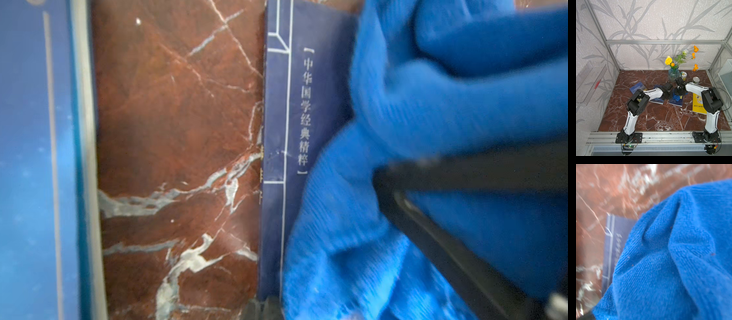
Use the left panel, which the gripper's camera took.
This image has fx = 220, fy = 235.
**Which horizontal and vertical shift centers the end effector on the book near (276, 125) (inches)?**
right 0.2; up 2.6

**Going 3 inches along the direction the fingers point: short of the book near (276, 125) still? (yes/no)**
No

